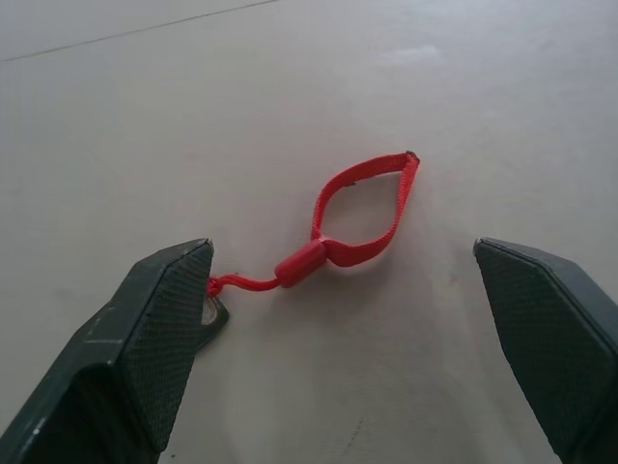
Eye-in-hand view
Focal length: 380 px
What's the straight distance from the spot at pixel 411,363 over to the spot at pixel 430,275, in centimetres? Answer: 2.7 cm.
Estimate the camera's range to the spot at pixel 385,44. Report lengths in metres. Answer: 0.176 m.
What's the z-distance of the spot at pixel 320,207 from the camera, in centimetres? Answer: 12.1 cm.
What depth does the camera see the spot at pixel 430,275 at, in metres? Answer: 0.113 m.
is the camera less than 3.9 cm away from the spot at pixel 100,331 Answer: No.
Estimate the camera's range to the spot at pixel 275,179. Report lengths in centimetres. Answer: 13.5 cm.
